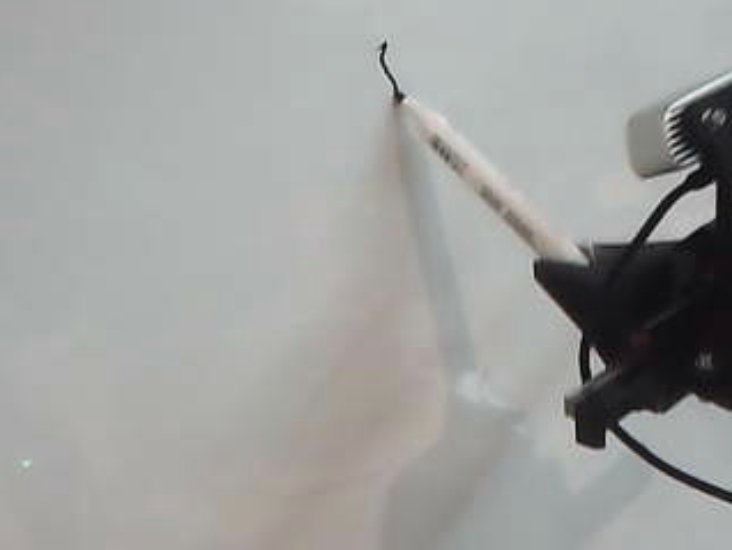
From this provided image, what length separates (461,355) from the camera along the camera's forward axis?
552mm

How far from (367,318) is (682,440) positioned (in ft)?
0.67

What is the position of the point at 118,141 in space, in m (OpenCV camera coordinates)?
(-0.116, -0.063, 0.492)

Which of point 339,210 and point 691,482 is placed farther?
point 691,482

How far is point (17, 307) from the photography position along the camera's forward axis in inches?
19.19

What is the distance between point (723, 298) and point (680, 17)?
0.758 feet

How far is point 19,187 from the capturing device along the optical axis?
48.2 centimetres

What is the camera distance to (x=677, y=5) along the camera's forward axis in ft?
1.84

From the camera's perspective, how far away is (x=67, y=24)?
48.0 cm

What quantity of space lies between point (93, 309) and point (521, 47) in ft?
0.83

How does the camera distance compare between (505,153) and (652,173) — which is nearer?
(652,173)

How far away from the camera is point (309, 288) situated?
0.53 meters

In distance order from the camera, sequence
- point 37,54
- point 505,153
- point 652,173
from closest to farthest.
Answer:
point 652,173 → point 37,54 → point 505,153

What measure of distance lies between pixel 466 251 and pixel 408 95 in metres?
0.09

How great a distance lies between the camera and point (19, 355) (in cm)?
49.0

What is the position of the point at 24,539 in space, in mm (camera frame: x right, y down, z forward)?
(-162, 126, 500)

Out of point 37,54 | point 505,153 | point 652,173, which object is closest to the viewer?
point 652,173

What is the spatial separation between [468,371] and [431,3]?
192 mm

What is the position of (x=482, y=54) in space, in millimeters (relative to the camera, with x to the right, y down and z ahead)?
(60, -114, 535)

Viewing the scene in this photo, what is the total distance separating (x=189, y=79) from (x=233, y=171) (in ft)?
0.16

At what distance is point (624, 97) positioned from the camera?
56.0cm

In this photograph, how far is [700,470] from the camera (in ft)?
1.97
